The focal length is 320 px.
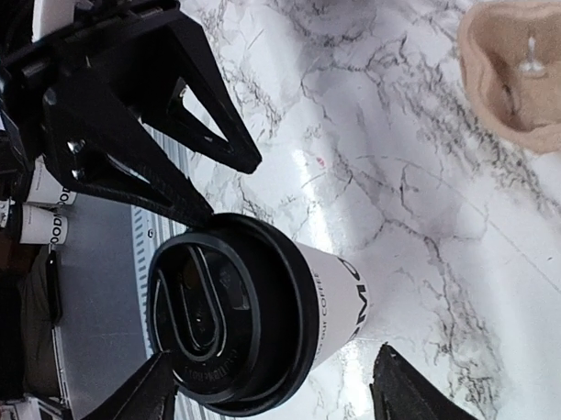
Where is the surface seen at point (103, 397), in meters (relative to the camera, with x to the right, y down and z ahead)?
(-0.277, 0.297, 0.384)

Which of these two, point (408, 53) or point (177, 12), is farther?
point (408, 53)

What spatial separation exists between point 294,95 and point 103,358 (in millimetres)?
448

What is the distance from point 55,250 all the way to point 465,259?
0.75 m

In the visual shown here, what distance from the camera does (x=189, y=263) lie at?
125 millimetres

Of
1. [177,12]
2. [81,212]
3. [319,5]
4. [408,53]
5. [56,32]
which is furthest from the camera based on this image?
[81,212]

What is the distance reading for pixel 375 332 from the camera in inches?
7.55

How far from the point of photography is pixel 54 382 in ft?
1.80

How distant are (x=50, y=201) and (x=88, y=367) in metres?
0.33

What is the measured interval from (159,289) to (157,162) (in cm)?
5.8

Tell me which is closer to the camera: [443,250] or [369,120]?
[443,250]

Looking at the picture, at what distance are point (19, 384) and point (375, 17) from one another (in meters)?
1.18

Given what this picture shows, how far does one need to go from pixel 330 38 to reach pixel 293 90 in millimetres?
61

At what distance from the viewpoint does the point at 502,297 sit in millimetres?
151

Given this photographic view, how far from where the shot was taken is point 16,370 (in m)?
0.63

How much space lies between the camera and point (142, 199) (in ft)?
0.42

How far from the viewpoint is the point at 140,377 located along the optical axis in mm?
73

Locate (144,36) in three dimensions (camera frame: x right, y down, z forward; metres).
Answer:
(-0.058, -0.075, 0.114)

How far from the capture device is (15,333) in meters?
0.68

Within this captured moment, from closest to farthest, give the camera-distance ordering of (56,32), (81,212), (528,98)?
(56,32), (528,98), (81,212)

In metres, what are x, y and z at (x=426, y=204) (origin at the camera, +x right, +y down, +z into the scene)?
(0.094, -0.003, 0.189)

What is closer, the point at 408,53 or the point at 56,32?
the point at 56,32

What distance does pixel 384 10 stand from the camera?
22.7cm
